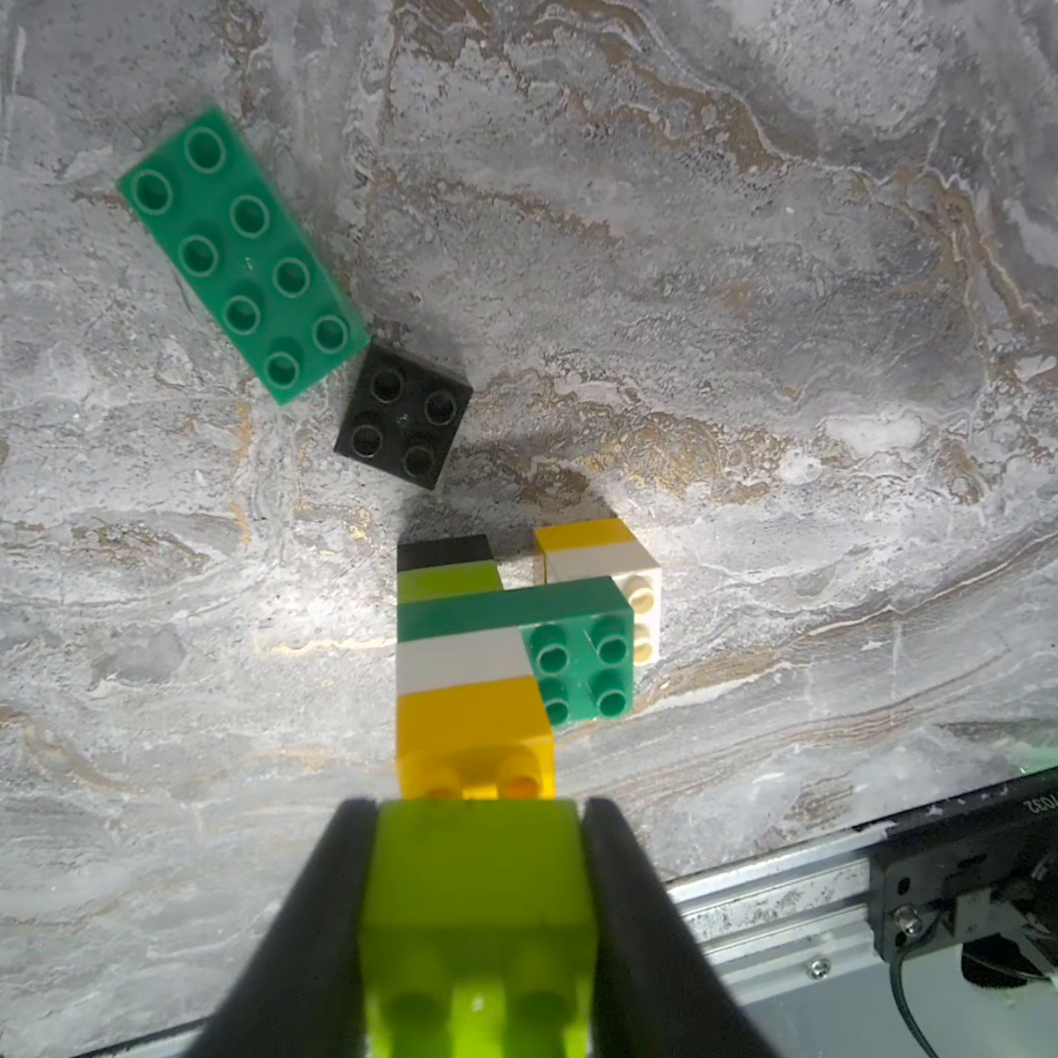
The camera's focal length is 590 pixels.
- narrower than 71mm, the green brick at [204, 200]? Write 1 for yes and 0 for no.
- 1
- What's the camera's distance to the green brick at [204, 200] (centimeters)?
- Approx. 14.9cm.
